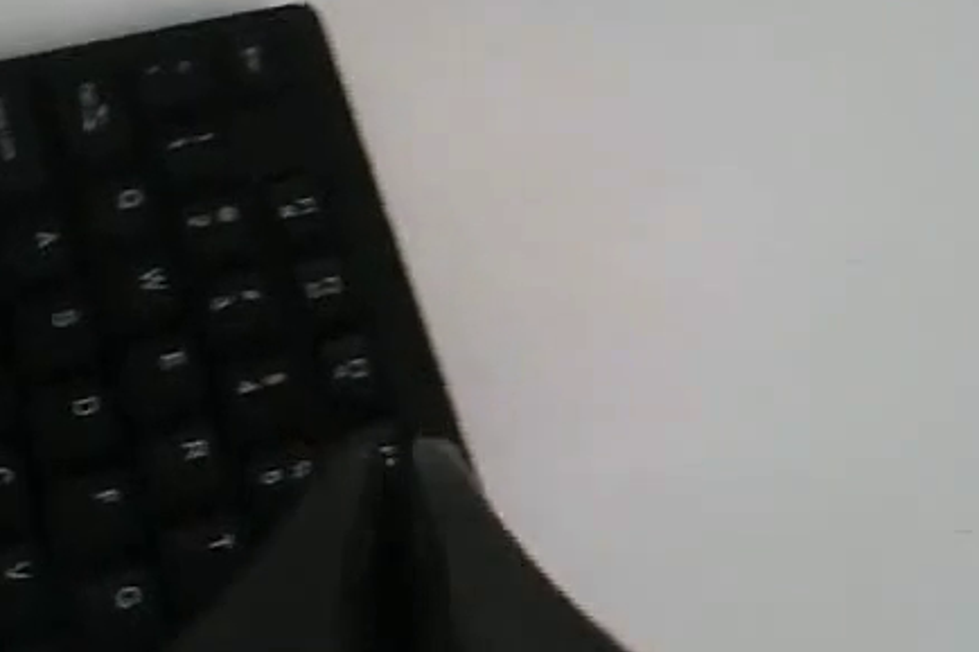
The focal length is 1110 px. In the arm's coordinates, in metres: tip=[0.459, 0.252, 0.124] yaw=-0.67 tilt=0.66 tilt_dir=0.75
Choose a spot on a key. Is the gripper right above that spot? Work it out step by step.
Key: pixel (3, 127)
Spot straight below the gripper: (307, 590)
Gap right in the image ~ -0.069 m
Gap up in the image ~ 0.096 m
Image right, in the arm's axes = (cos(yaw), sin(yaw)) = (cos(-0.67), sin(-0.67)) = (0.784, -0.621)
Image up, in the arm's axes = (-sin(yaw), cos(yaw)) = (0.621, 0.784)
Move = gap right * image right + gap up * image up = -0.069 * (0.784, -0.621) + 0.096 * (0.621, 0.784) = (0.006, 0.118) m
New position = tip + move = (0.459, 0.252) + (0.006, 0.118) = (0.465, 0.370) m
Distance to move = sqrt(0.006**2 + 0.118**2) = 0.118 m
Lined up (within 0.02 m)? 0.118 >= 0.02, so no
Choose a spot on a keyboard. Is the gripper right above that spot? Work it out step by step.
Keyboard: pixel (57, 307)
Spot straight below the gripper: (307, 590)
Gap right in the image ~ -0.054 m
Gap up in the image ~ 0.055 m
Image right, in the arm's axes = (cos(yaw), sin(yaw)) = (cos(-0.67), sin(-0.67)) = (0.784, -0.621)
Image up, in the arm's axes = (-sin(yaw), cos(yaw)) = (0.621, 0.784)
Move = gap right * image right + gap up * image up = -0.054 * (0.784, -0.621) + 0.055 * (0.621, 0.784) = (-0.008, 0.077) m
New position = tip + move = (0.459, 0.252) + (-0.008, 0.077) = (0.451, 0.329) m
Distance to move = sqrt((-0.008)**2 + 0.077**2) = 0.077 m
Lined up (within 0.02 m)? 0.077 >= 0.02, so no
